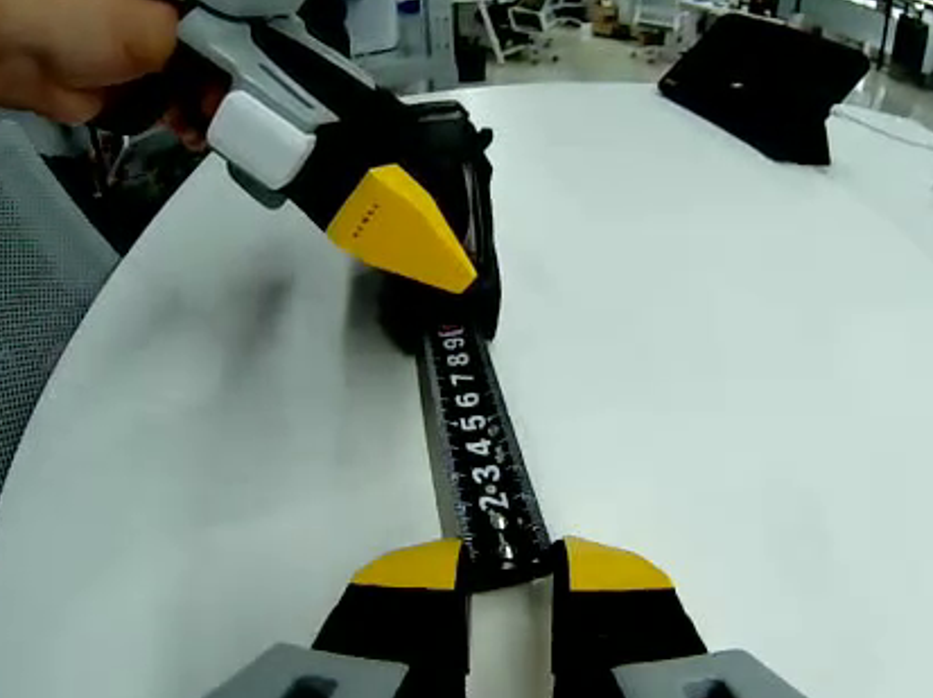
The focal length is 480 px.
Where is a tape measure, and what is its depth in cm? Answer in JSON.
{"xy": [486, 491], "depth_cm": 12.3}
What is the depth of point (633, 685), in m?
0.05
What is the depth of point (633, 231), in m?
0.27
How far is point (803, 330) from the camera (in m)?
0.20
